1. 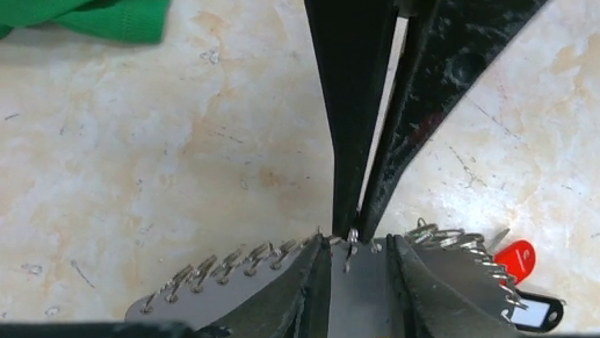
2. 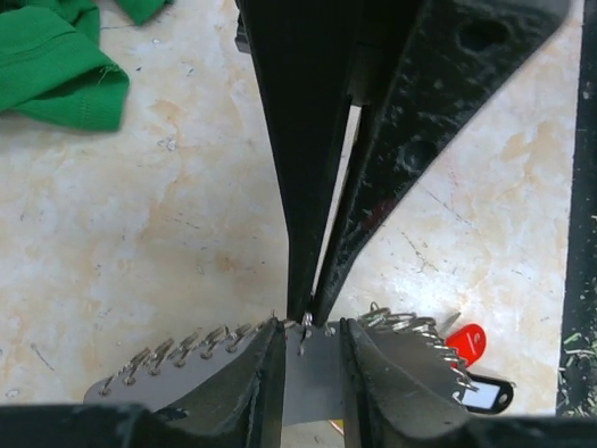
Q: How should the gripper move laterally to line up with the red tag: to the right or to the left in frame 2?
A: Right
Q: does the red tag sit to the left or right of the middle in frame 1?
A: Right
